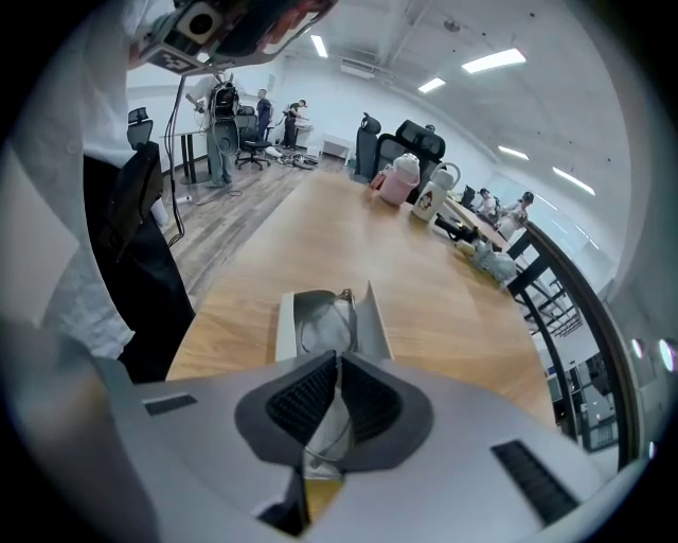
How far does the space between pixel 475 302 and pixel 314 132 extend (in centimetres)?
565.0

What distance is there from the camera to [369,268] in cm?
25.7

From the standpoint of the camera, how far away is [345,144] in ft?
13.114

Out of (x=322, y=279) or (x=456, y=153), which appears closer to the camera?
(x=322, y=279)

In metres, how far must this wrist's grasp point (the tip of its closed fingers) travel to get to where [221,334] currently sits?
0.110

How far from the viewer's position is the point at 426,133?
77.8 cm

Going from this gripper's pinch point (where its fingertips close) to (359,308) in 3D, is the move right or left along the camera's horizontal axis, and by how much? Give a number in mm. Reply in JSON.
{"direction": "right", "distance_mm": 30}

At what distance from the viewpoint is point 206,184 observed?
5.282ft

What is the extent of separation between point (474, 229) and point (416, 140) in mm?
798

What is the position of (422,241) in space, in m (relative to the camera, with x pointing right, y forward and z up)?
(0.220, 0.400, 0.083)

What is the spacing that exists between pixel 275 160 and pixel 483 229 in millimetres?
3801

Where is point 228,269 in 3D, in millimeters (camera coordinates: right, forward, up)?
(-141, 175, 3)

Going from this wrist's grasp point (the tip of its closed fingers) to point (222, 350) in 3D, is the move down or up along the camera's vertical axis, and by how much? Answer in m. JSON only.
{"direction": "down", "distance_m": 0.020}

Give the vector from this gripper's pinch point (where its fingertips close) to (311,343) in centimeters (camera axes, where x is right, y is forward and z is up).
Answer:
(-2.1, 3.7, -1.5)

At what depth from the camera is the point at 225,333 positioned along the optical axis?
0.129 m

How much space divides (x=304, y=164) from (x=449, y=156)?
172.00 inches

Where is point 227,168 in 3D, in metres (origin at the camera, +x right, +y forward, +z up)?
(-1.509, 1.623, 1.379)

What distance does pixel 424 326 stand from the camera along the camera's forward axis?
8.30 inches

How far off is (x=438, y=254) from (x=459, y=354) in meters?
0.270

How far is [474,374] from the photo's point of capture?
0.569 ft

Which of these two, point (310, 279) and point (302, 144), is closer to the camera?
point (310, 279)

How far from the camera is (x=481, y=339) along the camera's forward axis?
22.5 cm

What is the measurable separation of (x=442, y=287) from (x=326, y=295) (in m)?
0.243

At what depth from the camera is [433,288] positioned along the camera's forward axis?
27.6 cm

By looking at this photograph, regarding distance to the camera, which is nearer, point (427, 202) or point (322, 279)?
point (322, 279)

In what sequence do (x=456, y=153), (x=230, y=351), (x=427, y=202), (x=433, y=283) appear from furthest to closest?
(x=456, y=153)
(x=427, y=202)
(x=433, y=283)
(x=230, y=351)

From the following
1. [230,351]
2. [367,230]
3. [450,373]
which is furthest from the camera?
[367,230]
